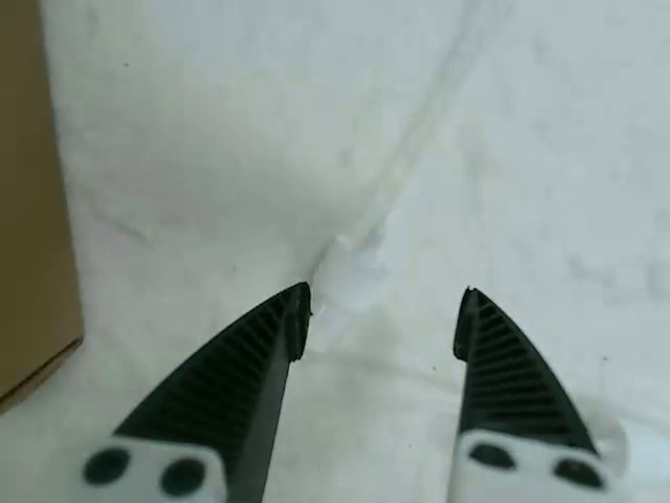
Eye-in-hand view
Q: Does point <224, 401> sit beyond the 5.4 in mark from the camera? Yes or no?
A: No.
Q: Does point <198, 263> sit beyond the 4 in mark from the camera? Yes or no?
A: Yes.
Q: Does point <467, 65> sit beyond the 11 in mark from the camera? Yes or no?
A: No.
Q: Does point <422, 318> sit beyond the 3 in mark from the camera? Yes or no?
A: Yes.
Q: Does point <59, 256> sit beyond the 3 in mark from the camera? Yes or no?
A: Yes.
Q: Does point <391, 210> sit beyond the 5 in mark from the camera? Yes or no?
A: Yes.
